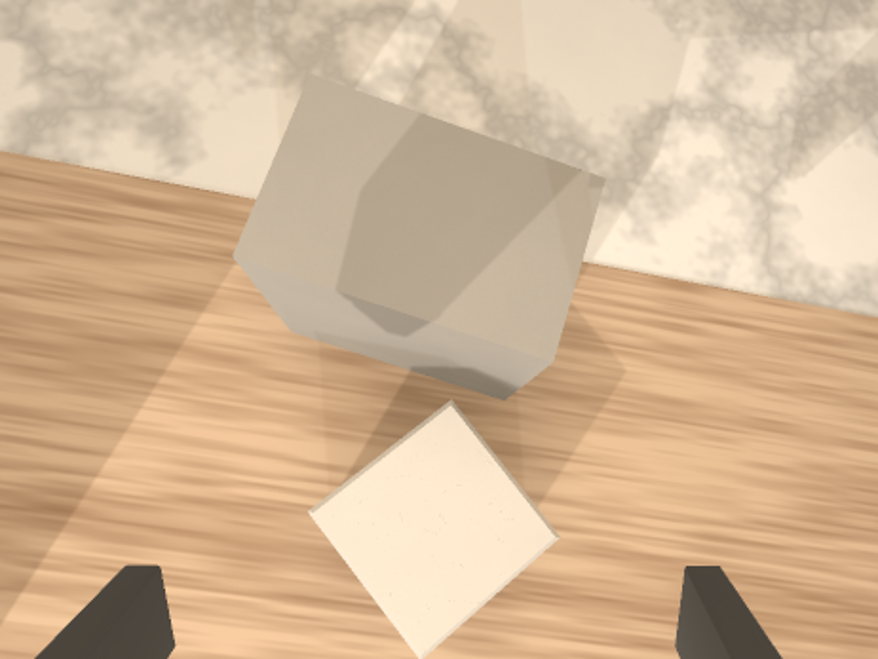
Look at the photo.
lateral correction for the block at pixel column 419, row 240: left by 0.6 cm
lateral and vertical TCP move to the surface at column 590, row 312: right by 5.4 cm / up by 1.8 cm
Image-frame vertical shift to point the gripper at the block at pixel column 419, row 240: up
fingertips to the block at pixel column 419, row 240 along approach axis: 7.3 cm
